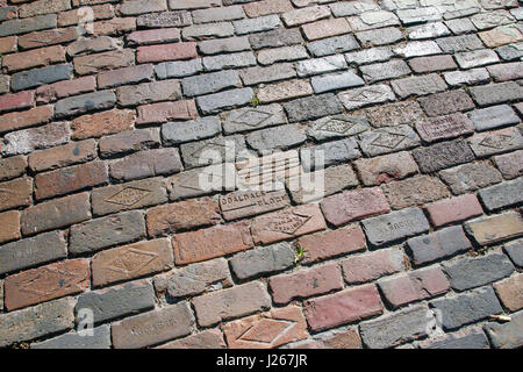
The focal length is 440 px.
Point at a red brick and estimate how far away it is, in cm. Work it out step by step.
Location: (267, 329)
Endpoints: (226, 337), (306, 321)
Span in the image = √((306 - 226)² + (337 - 321)²) = 82 px
True span ≈ 20.4 cm
Distance = focal length × true span / span in the image = 440 × 20.4 / 82 = 109.5 cm
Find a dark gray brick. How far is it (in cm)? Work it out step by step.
Location: (117, 301)
Endpoints: (74, 309), (153, 293)
Span in the image = √((153 - 74)² + (309 - 293)²) = 81 px
True span ≈ 20.4 cm
Distance = focal length × true span / span in the image = 440 × 20.4 / 81 = 110.8 cm
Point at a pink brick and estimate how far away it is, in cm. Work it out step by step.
Location: (343, 307)
Endpoints: (306, 316), (379, 298)
Span in the image = √((379 - 306)² + (316 - 298)²) = 75 px
True span ≈ 19.2 cm
Distance = focal length × true span / span in the image = 440 × 19.2 / 75 = 112.6 cm
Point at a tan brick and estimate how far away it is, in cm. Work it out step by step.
Location: (47, 283)
Endpoints: (6, 295), (88, 270)
Span in the image = √((88 - 6)² + (295 - 270)²) = 86 px
True span ≈ 22.2 cm
Distance = focal length × true span / span in the image = 440 × 22.2 / 86 = 113.6 cm
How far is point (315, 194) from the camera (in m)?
1.260
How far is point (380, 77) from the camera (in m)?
1.475
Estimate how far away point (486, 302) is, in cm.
114.3
